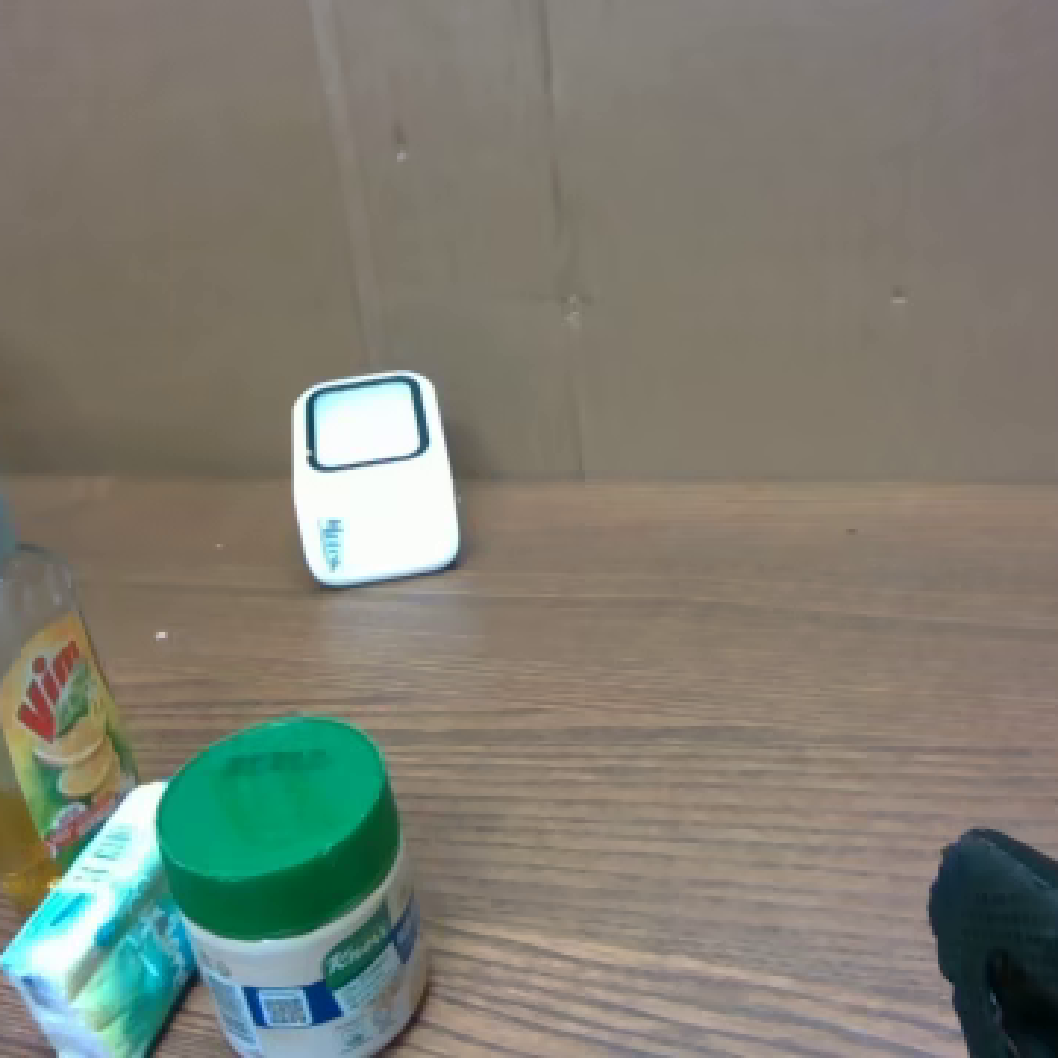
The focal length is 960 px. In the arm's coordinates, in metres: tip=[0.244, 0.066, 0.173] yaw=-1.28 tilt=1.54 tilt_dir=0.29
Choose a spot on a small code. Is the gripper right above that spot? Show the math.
Small code: at (227, 994)
Going straight down, the gripper lands: below the picture
Error right in the picture ~ -0.090 m
Error up in the picture ~ 0.111 m
Picture right, in the arm's axes = (cos(yaw), sin(yaw)) = (cos(-1.28), sin(-1.28)) = (0.287, -0.958)
Picture up, in the arm's axes = (-sin(yaw), cos(yaw)) = (0.958, 0.287)
Move = error right * picture right + error up * picture up = -0.090 * (0.287, -0.958) + 0.111 * (0.958, 0.287) = (0.081, 0.118) m
Target = tip + move = (0.244, 0.066) + (0.081, 0.118) = (0.325, 0.184) m
Length of the move = sqrt(0.081**2 + 0.118**2) = 0.143 m
Lined up (within 0.02 m)? 0.143 >= 0.02, so no
